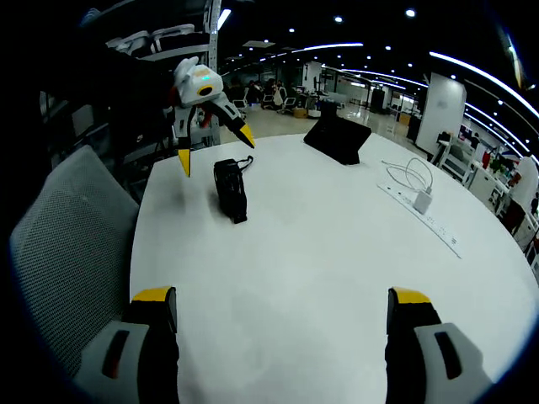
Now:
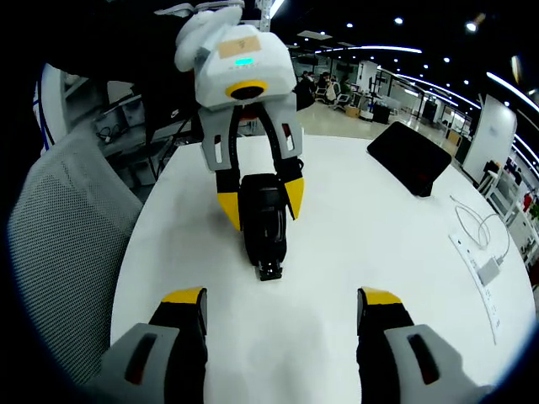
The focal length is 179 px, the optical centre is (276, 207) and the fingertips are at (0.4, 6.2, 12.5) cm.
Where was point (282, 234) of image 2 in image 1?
[242, 189]
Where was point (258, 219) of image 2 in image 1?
[227, 180]
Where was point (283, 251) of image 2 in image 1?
[244, 202]
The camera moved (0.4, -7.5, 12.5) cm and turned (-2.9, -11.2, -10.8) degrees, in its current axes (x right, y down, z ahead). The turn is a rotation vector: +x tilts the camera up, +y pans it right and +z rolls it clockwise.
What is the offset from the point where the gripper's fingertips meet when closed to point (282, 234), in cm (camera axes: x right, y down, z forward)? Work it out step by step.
In image 1: (242, 189)
Lens distortion: small
With the camera's turn undone = (242, 189) rotated by (2.9, 11.2, 10.8) degrees = (282, 177)
Disparity in y = 177 - 234 = -57 px
Pixels from centre = 177 - 207 = -30 px
Depth = (focal length * move down - pixels from centre * move ahead) / disparity = (179 * (-7.5) - (-30) * 12.5) / (-57) = (-1342.5 - (-375)) / (-57) = -967.5 / (-57) = 17.0 cm
Right of the camera = (x - centre x) * depth / focal length = (282 - 276) * 17.0 / 179 = 0.6 cm
Down from the camera = (y - centre y) * depth / focal length = (234 - 207) * 17.0 / 179 = 2.6 cm
From the fingertips = (right, down, depth) - fingertips = (0.6, 2.6, 17.0) - (0.4, 6.2, 12.5) = (0.2, -3.6, 4.5) cm
Between the fingers? no
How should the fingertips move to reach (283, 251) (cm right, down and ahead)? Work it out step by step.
In image 1: (244, 202)
Lens distortion: small
With the camera's turn undone = (244, 202) rotated by (2.9, 11.2, 10.8) degrees = (281, 191)
Disparity in y = 191 - 251 = -60 px
Pixels from centre = 191 - 207 = -16 px
Depth = (focal length * move down - pixels from centre * move ahead) / disparity = (179 * (-7.5) - (-16) * 12.5) / (-60) = (-1342.5 - (-200)) / (-60) = -1142.5 / (-60) = 19.0 cm
Right of the camera = (x - centre x) * depth / focal length = (283 - 276) * 19.0 / 179 = 0.7 cm
Down from the camera = (y - centre y) * depth / focal length = (251 - 207) * 19.0 / 179 = 4.7 cm
From the fingertips = (right, down, depth) - fingertips = (0.7, 4.7, 19.0) - (0.4, 6.2, 12.5) = (0.3, -1.5, 6.5) cm
Between the fingers? no
